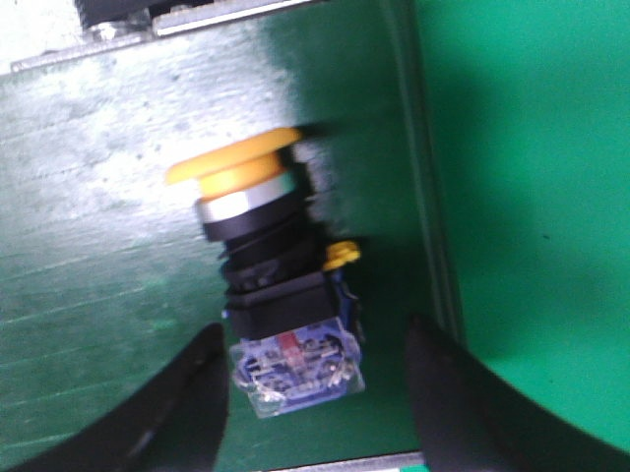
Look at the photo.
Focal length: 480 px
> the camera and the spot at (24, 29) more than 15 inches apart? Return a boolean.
false
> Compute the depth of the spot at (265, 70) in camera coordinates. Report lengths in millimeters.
150
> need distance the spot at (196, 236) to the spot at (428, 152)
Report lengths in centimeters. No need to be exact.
8
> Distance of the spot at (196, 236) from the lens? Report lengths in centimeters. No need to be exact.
16
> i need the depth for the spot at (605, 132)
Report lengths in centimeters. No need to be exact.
21
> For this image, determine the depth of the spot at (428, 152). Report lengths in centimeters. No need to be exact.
15
